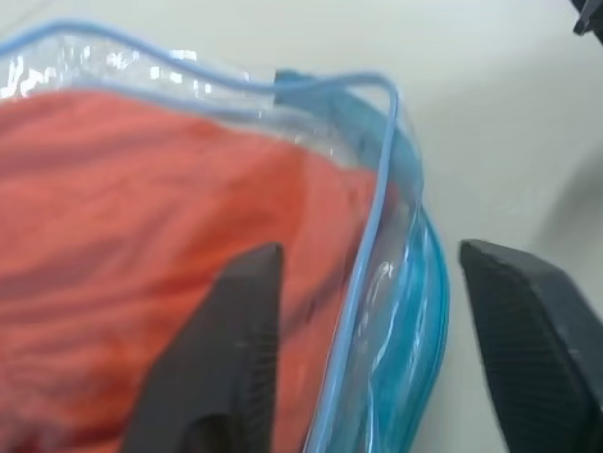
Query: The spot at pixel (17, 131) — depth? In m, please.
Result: 0.209 m
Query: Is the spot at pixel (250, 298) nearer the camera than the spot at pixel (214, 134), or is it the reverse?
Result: the spot at pixel (250, 298)
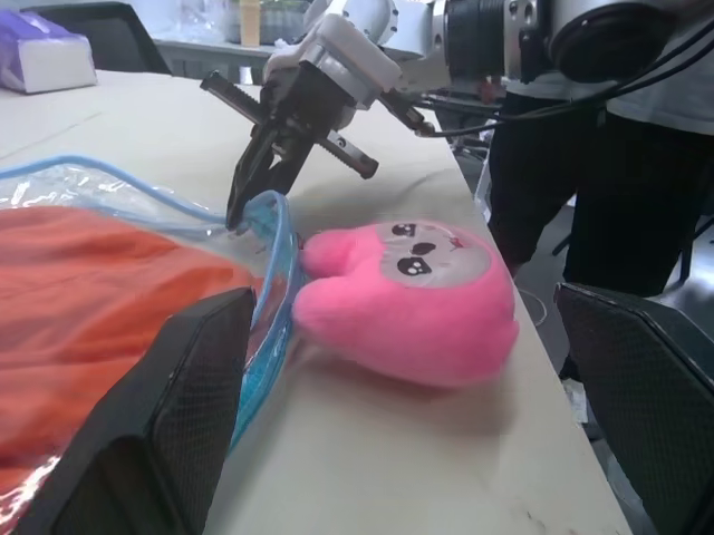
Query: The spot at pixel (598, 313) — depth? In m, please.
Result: 0.083 m
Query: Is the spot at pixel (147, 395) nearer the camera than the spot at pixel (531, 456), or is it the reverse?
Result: the spot at pixel (147, 395)
